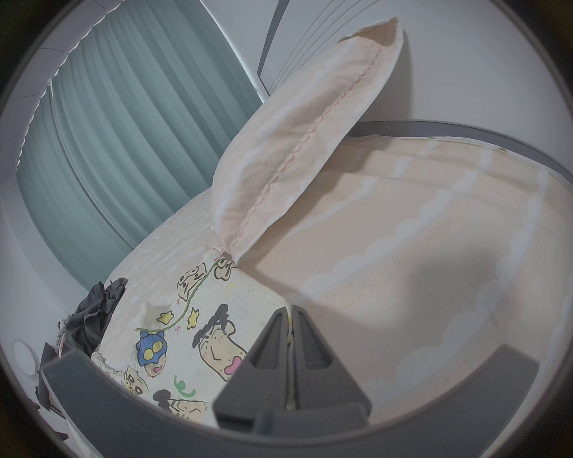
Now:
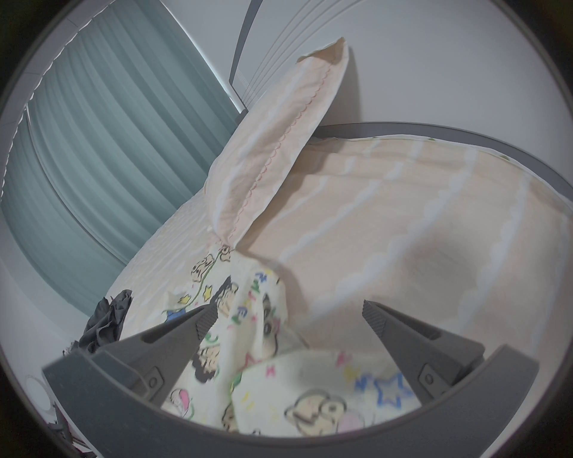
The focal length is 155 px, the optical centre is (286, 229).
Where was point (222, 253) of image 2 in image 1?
[218, 266]
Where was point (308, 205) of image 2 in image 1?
[348, 214]
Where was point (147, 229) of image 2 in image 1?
[158, 216]
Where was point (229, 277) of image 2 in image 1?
[224, 307]
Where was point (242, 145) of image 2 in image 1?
[264, 124]
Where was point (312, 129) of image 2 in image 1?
[358, 114]
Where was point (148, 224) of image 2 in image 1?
[160, 211]
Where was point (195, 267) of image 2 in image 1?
[183, 279]
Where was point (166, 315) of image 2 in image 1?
[139, 335]
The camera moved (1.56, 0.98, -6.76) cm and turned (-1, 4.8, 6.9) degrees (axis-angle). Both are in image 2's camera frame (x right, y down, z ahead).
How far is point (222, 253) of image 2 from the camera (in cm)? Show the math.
In image 1: (218, 266)
Lens distortion: small
Without the rotation = (218, 266) rotated by (1, -4.8, -6.9) degrees = (207, 274)
Shift in y = 274 - 253 = 21 px
Pixels from centre = 274 - 229 = 45 px
Depth = (focal length * move down - pixels from centre * move ahead) / shift = (155 * 0.98 - 45 * (-6.76)) / 21 = (151.9 - (-304.2)) / 21 = 456.1 / 21 = 21.7 cm
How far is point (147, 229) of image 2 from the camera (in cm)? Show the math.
In image 1: (158, 216)
Lens distortion: too large to triangulate
Estimated depth ~ 109.8 cm
